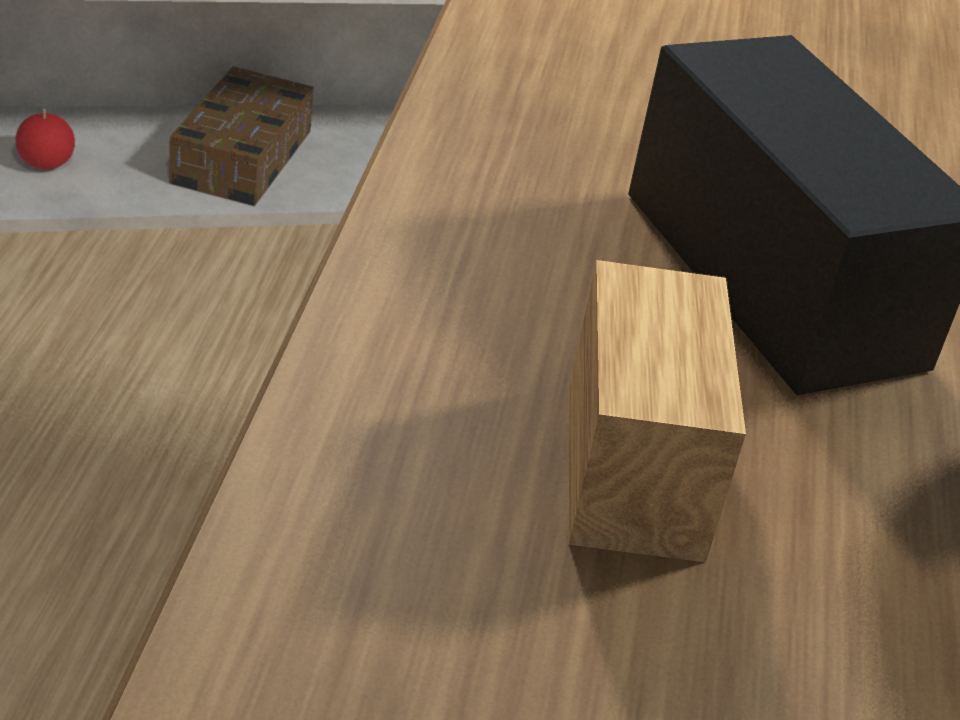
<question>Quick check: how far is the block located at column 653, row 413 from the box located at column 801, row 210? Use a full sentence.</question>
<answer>The segment joining the block located at column 653, row 413 and the box located at column 801, row 210 has a length of 3.1 inches.</answer>
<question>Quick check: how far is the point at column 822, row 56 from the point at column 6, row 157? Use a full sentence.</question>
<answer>The segment joining the point at column 822, row 56 and the point at column 6, row 157 has a length of 52.6 inches.</answer>
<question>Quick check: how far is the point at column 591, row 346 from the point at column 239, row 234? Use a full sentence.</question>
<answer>The segment joining the point at column 591, row 346 and the point at column 239, row 234 has a length of 54.0 inches.</answer>
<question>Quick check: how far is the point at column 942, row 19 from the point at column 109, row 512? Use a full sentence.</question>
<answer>The segment joining the point at column 942, row 19 and the point at column 109, row 512 has a length of 37.0 inches.</answer>
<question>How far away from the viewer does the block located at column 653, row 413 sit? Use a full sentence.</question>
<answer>The z-distance from the camera to the block located at column 653, row 413 is 11.8 inches.</answer>
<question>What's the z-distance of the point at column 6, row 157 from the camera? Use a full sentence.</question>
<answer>The picture puts the point at column 6, row 157 at a depth of 66.6 inches.</answer>
